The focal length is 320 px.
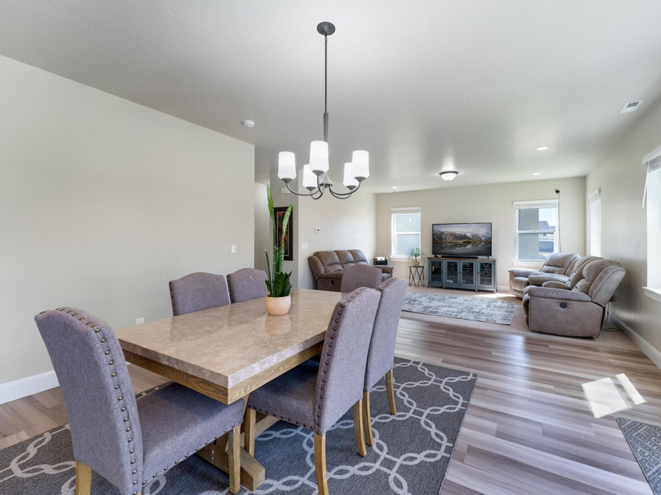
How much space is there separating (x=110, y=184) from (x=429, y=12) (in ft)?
9.48

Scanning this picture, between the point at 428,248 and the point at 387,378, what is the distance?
256 inches

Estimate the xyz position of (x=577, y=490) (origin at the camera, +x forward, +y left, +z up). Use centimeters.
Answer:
(148, -119, -117)

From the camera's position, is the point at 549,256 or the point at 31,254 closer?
the point at 31,254

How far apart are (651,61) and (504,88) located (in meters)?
0.95

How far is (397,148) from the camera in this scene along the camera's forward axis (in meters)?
4.43

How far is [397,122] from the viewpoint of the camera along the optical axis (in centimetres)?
348

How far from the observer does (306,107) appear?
122 inches

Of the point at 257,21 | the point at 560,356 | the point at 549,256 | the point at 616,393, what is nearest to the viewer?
the point at 257,21

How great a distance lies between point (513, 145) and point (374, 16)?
129 inches

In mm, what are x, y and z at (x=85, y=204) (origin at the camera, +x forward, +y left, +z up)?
(2792, 2088, 366)

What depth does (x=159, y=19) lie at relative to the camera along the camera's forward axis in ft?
6.28

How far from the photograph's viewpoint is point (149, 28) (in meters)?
2.00

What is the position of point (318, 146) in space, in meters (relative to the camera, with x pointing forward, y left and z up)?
(2.09, 0.08, 0.66)

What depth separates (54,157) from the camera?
103 inches

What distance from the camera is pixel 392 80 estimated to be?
257cm

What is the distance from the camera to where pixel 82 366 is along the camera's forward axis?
3.53 feet

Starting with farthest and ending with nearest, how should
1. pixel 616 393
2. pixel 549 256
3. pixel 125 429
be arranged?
pixel 549 256 > pixel 616 393 > pixel 125 429

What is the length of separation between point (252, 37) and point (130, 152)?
1.77 meters

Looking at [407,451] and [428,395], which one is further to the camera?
[428,395]

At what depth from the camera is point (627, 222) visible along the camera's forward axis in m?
3.77

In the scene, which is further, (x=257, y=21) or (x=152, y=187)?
(x=152, y=187)

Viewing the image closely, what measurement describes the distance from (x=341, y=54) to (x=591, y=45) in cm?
168
